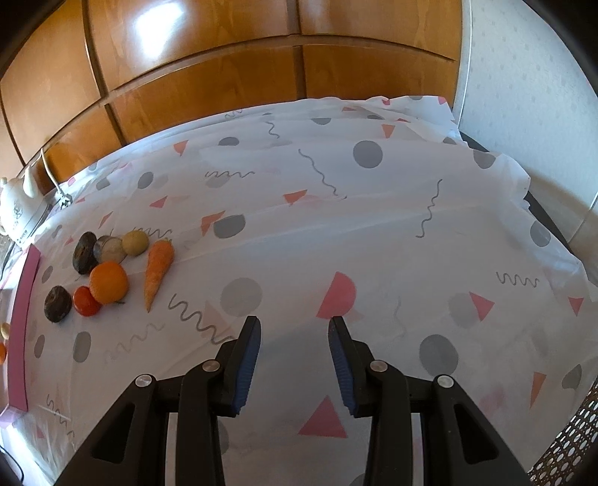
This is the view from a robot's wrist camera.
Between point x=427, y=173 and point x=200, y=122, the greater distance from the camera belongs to point x=200, y=122.
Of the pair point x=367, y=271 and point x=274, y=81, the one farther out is point x=274, y=81.
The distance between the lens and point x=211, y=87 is 31.6cm.
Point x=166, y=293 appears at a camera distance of 16.3cm.
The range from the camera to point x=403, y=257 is 16.5cm.
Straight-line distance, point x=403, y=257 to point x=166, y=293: 19.0cm.
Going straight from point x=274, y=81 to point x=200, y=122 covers 15.7cm.
